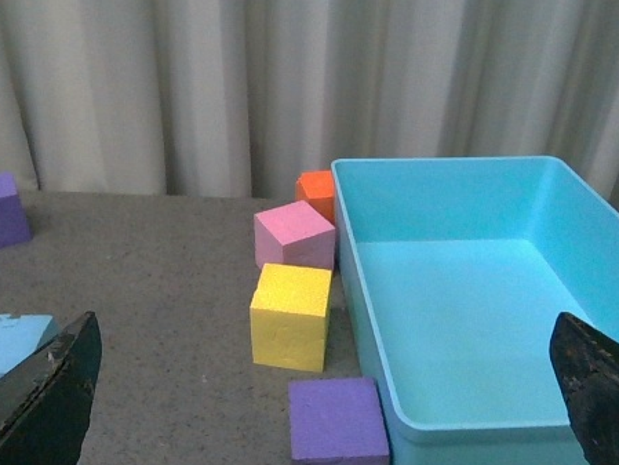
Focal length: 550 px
Distance of the pink cube at 295,236 relative to the grey table at 146,447? Roughly is fine. Spell it out.
twenty-two centimetres

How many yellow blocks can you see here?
Just one

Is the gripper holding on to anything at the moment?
No, its two dark fingers are wide apart and not gripping anything.

Measure how much further back the pink cube at 295,236 is relative to the grey table at 146,447. Roughly is fine. Spell it out.
twelve centimetres

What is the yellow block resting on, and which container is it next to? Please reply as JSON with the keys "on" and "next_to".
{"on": "dark speckled table", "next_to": "light blue bin"}

